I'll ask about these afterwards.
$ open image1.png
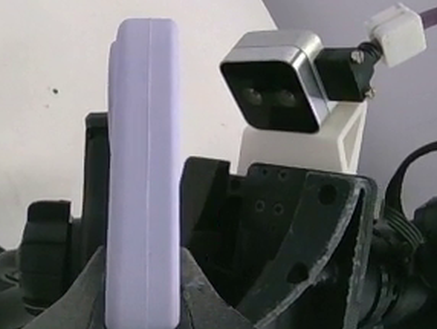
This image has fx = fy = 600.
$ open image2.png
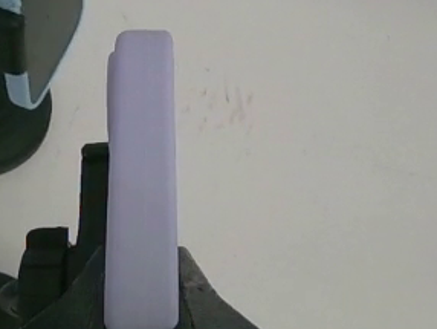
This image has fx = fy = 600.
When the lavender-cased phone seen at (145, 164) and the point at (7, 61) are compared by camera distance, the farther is the point at (7, 61).
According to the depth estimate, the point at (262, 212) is 46.8cm from the camera.
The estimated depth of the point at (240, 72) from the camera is 51.4cm.
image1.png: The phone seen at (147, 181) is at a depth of 10.7cm.
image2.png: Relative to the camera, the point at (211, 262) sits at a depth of 43.6cm.
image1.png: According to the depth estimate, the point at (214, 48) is 64.4cm from the camera.
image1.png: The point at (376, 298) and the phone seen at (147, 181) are 21.2cm apart.
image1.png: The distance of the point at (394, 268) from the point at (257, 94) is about 11.2cm.
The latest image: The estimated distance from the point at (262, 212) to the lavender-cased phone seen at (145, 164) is 36.0cm.
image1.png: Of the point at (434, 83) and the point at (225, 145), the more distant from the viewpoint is the point at (434, 83).
